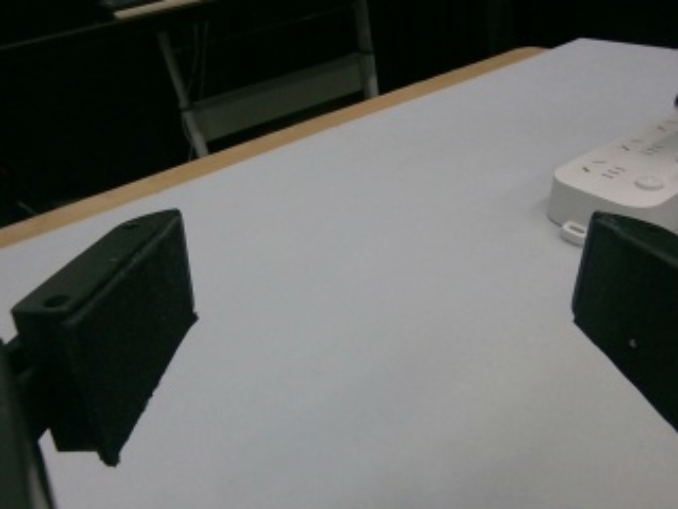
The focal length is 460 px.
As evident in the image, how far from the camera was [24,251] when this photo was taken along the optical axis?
0.403 m

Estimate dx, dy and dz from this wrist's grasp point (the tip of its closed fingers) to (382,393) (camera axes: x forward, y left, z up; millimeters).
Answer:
(108, -8, -64)

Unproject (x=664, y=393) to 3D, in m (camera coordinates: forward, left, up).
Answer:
(0.076, -0.055, -0.024)

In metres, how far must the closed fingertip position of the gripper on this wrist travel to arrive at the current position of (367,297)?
0.168

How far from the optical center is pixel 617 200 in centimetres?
26.3

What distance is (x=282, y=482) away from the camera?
19.1 centimetres

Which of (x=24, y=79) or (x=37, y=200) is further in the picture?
(x=37, y=200)

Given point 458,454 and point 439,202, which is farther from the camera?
point 439,202

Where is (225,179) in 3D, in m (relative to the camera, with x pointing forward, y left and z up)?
(0.455, 0.111, 0.074)

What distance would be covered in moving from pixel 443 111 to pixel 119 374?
50.1 cm

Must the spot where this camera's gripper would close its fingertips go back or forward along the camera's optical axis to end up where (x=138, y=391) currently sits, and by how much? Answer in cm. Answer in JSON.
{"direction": "back", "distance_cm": 3.1}

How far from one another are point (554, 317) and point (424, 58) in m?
1.939

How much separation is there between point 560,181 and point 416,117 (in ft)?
0.826

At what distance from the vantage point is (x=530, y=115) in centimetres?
46.5

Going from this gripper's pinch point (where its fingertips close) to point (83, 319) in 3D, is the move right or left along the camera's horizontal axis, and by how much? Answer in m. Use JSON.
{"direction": "left", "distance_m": 0.049}

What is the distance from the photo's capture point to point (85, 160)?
1.820 meters

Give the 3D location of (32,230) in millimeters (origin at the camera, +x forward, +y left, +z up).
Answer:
(481, 317, 25)

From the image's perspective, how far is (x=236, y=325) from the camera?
277 mm

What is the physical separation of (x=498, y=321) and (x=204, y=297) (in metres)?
0.185

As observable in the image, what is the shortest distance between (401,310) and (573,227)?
12.5 centimetres

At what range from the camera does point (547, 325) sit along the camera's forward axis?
9.28 inches

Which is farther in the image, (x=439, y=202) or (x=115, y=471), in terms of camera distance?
(x=439, y=202)

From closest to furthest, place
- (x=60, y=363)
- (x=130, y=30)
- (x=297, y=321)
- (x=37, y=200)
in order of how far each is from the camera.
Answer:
(x=60, y=363) < (x=297, y=321) < (x=130, y=30) < (x=37, y=200)

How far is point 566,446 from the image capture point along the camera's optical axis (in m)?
0.182

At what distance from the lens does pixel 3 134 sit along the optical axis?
1.652 metres

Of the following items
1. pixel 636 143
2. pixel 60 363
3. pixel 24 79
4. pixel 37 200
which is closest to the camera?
pixel 60 363

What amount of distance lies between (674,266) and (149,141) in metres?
2.072
